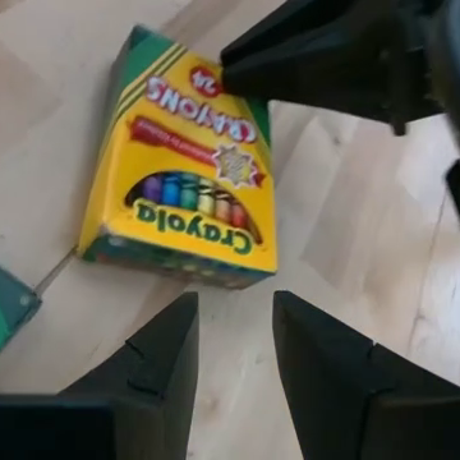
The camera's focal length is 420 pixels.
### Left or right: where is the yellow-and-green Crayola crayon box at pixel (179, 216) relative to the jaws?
left

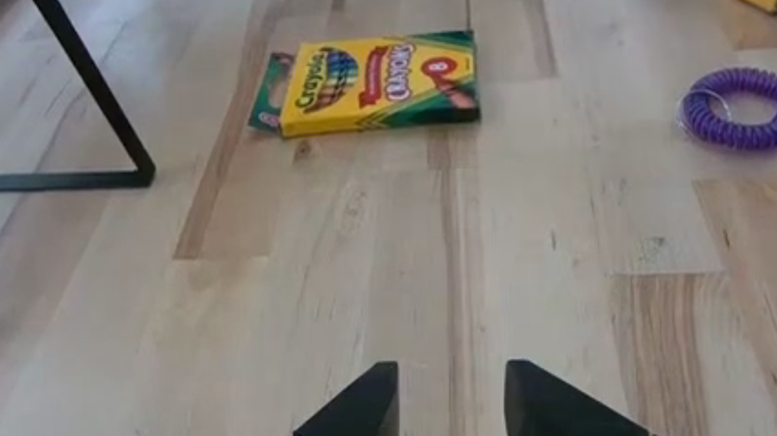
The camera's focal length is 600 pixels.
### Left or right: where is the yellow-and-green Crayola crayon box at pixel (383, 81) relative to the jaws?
left

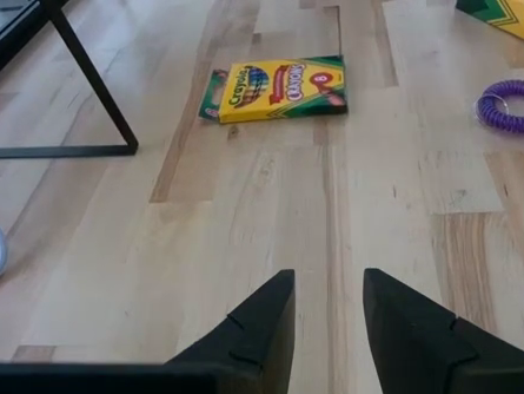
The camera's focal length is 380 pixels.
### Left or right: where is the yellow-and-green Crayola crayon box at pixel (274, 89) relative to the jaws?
left

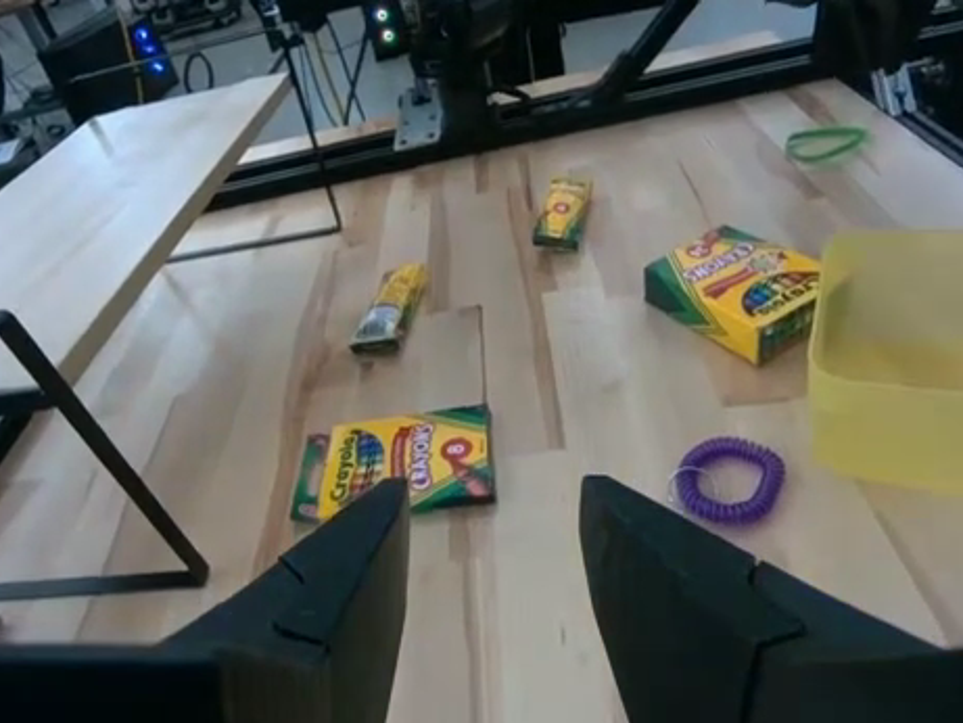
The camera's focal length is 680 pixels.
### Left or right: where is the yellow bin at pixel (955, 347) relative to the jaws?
right

